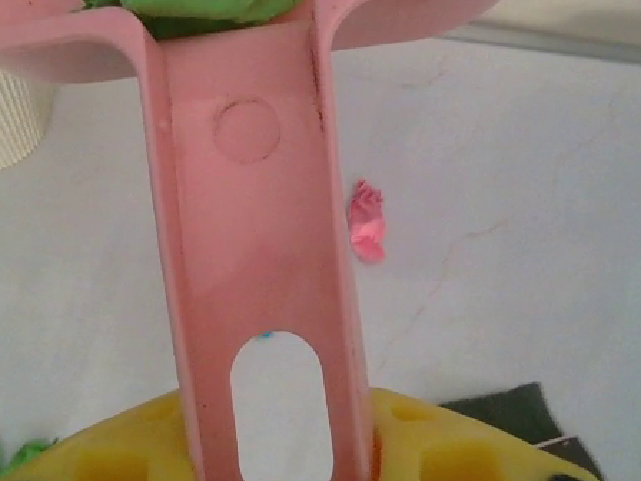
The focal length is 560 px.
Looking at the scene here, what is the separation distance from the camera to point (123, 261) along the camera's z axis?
0.467 metres

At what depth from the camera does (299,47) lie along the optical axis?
0.261ft

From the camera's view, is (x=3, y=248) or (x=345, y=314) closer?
(x=345, y=314)

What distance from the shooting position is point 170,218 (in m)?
0.075

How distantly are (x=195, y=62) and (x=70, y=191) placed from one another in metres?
0.437

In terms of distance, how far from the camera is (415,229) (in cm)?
55.6

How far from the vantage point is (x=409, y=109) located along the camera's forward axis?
0.592 meters

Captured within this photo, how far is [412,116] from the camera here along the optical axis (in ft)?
1.939

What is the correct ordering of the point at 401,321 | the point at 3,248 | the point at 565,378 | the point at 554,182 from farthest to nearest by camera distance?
the point at 554,182, the point at 565,378, the point at 401,321, the point at 3,248

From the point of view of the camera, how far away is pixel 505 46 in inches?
25.76

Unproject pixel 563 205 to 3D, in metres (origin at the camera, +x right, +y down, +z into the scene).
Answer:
(0.258, -0.038, 0.616)

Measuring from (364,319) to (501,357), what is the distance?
13.9 centimetres

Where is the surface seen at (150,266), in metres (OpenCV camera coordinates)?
(-0.145, 0.022, 0.473)

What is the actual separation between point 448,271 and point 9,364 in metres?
0.392

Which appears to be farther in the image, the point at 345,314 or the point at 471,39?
the point at 471,39

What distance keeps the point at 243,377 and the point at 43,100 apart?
28.1 cm

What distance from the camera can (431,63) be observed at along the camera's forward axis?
0.616m
